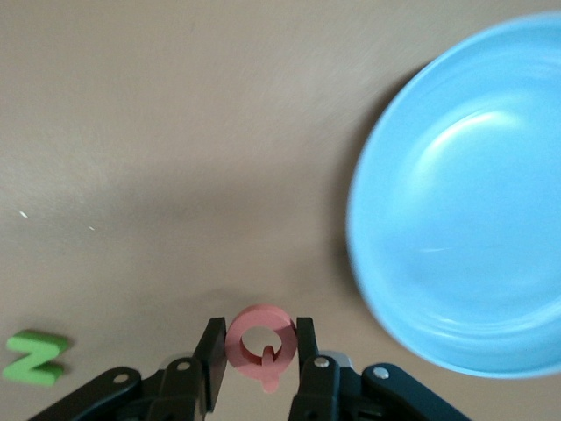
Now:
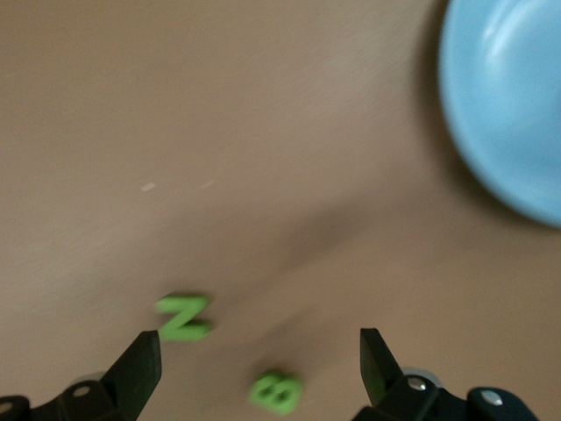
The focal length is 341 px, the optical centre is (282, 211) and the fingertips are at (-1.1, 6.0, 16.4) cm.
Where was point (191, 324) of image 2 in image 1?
[43, 367]
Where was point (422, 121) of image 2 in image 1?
[327, 222]
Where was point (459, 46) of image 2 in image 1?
[377, 165]
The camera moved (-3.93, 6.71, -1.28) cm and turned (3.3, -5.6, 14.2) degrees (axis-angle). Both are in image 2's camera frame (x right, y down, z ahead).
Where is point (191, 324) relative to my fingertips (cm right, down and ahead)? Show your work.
Match in image 1: (43, 367)
Lens distortion: small
Without the rotation = (43, 367) rotated by (-3.3, 5.6, -14.2) degrees = (128, 431)
Disparity in y = 431 - 324 = 107 px
Pixels from centre = 431 - 211 = 220 px
Depth = (focal length × move down - pixels from centre × move ahead) / disparity = (341 × 6.71 - 220 × (-1.28)) / 107 = (2288.11 - (-281.6)) / 107 = 2569.71 / 107 = 24.0 cm
Right of the camera = (x - centre x) × depth / focal length = (191 - 282) × 24.0 / 341 = -6.4 cm
Down from the camera = (y - centre y) × depth / focal length = (324 - 211) × 24.0 / 341 = 8.0 cm
Offset = (right, down, depth) - fingertips = (-6.4, 8.0, 24.0) - (-1.1, 6.0, 16.4) = (-5.3, 2.0, 7.6) cm
If I closed now, would that point be between the fingertips? no
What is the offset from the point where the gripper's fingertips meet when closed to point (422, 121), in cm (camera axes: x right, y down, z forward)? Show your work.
Match in image 1: (327, 222)
Lens distortion: small
Without the rotation = (327, 222) rotated by (-3.3, 5.6, -14.2) degrees = (365, 226)
Disparity in y = 226 - 121 = 105 px
Pixels from centre = 226 - 211 = 15 px
Depth = (focal length × move down - pixels from centre × move ahead) / disparity = (341 × 6.71 - 15 × (-1.28)) / 105 = (2288.11 - (-19.2)) / 105 = 2307.31 / 105 = 22.0 cm
Right of the camera = (x - centre x) × depth / focal length = (422 - 282) × 22.0 / 341 = 9.0 cm
Down from the camera = (y - centre y) × depth / focal length = (121 - 211) × 22.0 / 341 = -5.8 cm
Offset = (right, down, depth) - fingertips = (9.0, -5.8, 22.0) - (-1.1, 6.0, 16.4) = (10.1, -11.8, 5.6) cm
If I closed now, would that point be between the fingertips? no
